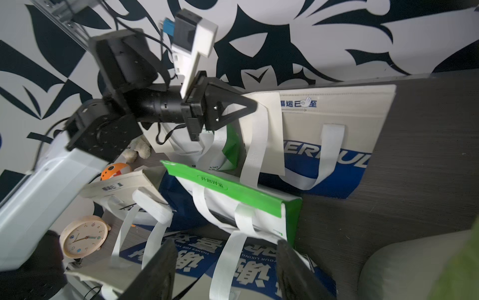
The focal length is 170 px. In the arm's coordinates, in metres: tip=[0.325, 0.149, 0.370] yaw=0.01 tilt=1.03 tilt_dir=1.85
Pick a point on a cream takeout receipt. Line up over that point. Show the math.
Cream takeout receipt: pixel (275, 135)
Spot straight below the gripper: (295, 251)
Error right in the image ≈ 0.016 m, ignoring height (the point only appears left of the landing spot because of the viewpoint)
Error up in the image ≈ 0.148 m
Image right, in the arm's axes = (cos(yaw), sin(yaw)) = (cos(0.01), sin(0.01)) = (1.000, 0.010)
Image up, in the arm's axes = (-sin(yaw), cos(yaw)) = (-0.010, 1.000)
Move = error right × image right + error up × image up = 0.016 × (1.000, 0.010) + 0.148 × (-0.010, 1.000) = (0.015, 0.148) m
Target = tip + move = (0.325, 0.149) + (0.015, 0.148) = (0.340, 0.297) m
Distance to move = √(0.015² + 0.148²) = 0.149 m
Lined up to begin with (within 0.02 m)? 0.149 ≥ 0.02, so no
